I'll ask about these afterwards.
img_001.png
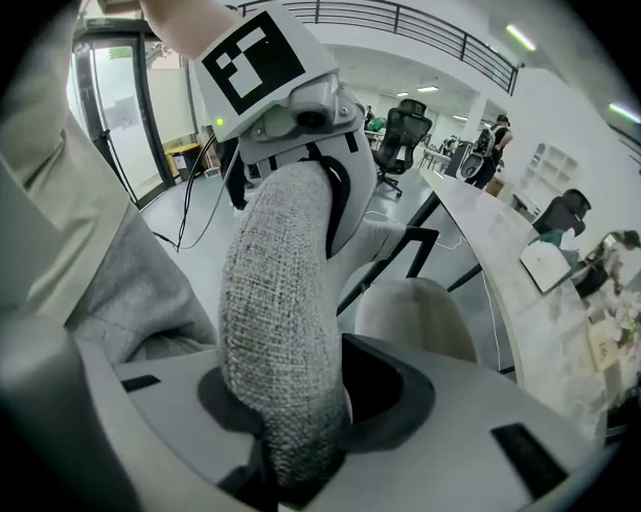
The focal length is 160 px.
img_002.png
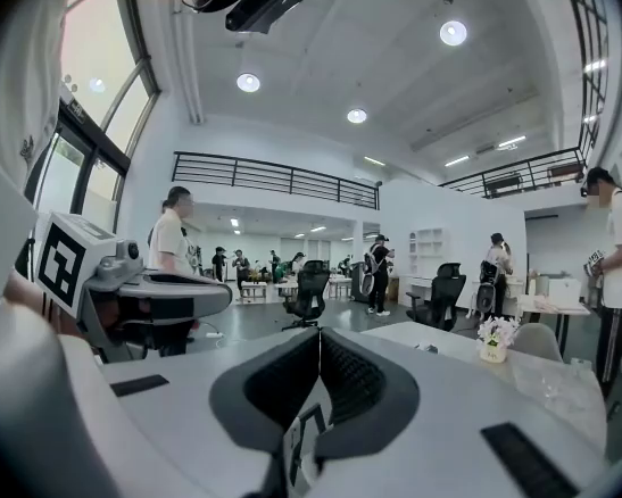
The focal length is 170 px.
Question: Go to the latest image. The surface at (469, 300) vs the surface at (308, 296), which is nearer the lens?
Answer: Comparing the surface at (469, 300) and the surface at (308, 296), the smaller distance from the camera belongs to the surface at (308, 296).

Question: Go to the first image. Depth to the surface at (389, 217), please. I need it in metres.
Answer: Along the camera's viewing axis, the surface at (389, 217) is 1.58m out.

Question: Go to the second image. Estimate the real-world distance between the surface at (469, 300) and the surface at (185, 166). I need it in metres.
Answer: As the crow flies, the surface at (469, 300) to the surface at (185, 166) is 7.22m.

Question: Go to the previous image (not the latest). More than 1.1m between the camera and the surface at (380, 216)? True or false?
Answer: True

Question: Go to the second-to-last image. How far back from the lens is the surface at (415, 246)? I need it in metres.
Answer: Looking through the camera, the surface at (415, 246) is about 1.35m away.

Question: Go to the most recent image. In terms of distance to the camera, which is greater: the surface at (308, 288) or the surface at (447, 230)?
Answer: Seen from the camera, of the surface at (308, 288) and the surface at (447, 230) the further one is the surface at (447, 230).

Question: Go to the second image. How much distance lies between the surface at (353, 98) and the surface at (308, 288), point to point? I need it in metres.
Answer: The distance from the surface at (353, 98) to the surface at (308, 288) is 5.50m.

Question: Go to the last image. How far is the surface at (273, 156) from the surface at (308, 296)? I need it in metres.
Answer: The surface at (273, 156) and the surface at (308, 296) sit about 4.00m from each other.

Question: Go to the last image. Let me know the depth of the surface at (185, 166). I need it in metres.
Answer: The surface at (185, 166) lies at roughly 3.49m from the camera.

